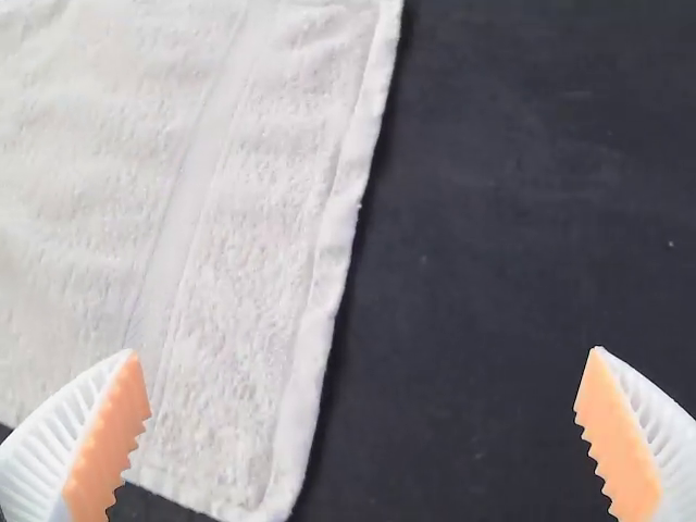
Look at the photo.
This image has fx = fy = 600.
Q: Nearer to camera: pixel (x=277, y=72), or pixel (x=291, y=430)? Tell me briefly.
A: That's pixel (x=291, y=430).
Q: Compute the depth of the towel at (x=326, y=272) in camera coordinates. [inches] Tell me briefly.
A: I'd say 10 inches.
Q: Quick sanity check: pixel (x=44, y=448) more than 2 inches out from the camera?
A: Yes
Q: Is pixel (x=26, y=500) farther from the camera than pixel (x=634, y=323)?
A: No
Q: How far does pixel (x=367, y=318) lie from the point of view of this shot, in inches? Tell me briefly.
A: 9 inches.
Q: How far does pixel (x=220, y=449) lie from the point of view of this shot, in inches? Tell me briefly.
A: It's about 9 inches away.
Q: Estimate the distance that separates the towel at (x=326, y=272) and pixel (x=367, y=318). [inches] Tell me briefly.
A: About 1 inch.
